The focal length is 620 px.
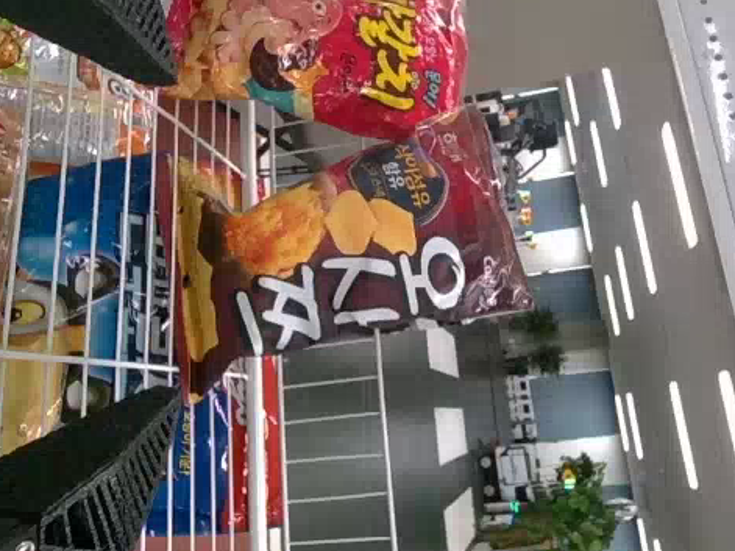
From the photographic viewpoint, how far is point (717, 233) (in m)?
0.373

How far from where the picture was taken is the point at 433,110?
448 mm

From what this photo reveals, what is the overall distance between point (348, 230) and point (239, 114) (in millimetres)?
188

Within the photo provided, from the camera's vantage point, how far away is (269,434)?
47.9cm

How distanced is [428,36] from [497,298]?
0.686 feet

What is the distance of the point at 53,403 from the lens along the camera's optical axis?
39.8 cm

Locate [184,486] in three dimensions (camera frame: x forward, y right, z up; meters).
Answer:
(0.416, -0.116, -0.135)

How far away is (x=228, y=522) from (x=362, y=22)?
1.175 feet

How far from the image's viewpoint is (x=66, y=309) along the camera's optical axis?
43.2 cm

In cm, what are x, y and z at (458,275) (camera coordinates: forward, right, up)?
(41.0, 6.1, 0.0)

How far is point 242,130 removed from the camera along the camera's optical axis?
0.505m

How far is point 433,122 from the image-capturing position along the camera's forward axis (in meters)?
0.437

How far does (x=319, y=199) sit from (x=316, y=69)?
0.100 metres

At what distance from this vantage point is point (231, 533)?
433 millimetres

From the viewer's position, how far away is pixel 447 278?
406 millimetres

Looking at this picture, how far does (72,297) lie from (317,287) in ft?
0.576

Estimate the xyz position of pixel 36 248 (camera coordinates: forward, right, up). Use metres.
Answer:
(0.431, -0.221, 0.019)

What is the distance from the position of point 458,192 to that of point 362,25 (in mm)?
138
